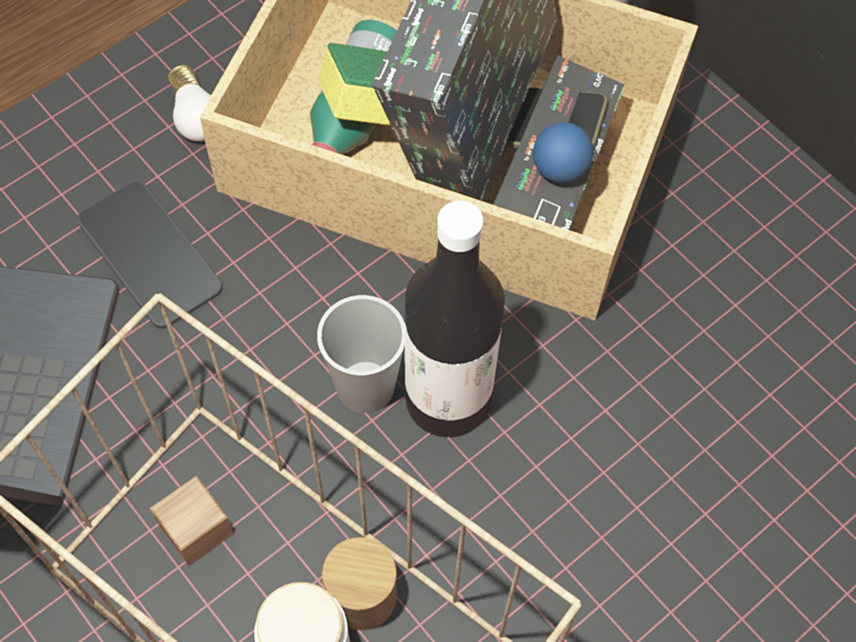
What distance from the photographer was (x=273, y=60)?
4.088 ft

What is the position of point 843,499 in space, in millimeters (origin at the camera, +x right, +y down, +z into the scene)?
(356, 153, 1111)

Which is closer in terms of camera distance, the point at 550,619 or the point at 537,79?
the point at 550,619

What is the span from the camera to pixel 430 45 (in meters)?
1.018

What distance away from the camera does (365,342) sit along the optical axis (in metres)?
1.131

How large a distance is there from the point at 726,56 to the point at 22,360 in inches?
40.69

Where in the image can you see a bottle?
(452, 329)

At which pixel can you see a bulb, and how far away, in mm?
(188, 102), 1233 mm

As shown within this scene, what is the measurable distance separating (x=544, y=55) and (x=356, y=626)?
0.593 metres

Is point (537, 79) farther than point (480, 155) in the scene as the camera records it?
Yes

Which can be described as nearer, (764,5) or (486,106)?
(486,106)

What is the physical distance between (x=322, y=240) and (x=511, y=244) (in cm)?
19.6

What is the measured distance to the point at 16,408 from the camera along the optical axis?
1.125 meters

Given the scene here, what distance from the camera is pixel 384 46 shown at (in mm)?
1249

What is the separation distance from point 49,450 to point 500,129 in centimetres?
47.9

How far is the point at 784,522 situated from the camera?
1.101m

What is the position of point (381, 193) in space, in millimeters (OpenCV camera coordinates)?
(-41, -111, 1133)

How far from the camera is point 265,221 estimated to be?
4.033ft

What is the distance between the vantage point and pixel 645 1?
5.923ft
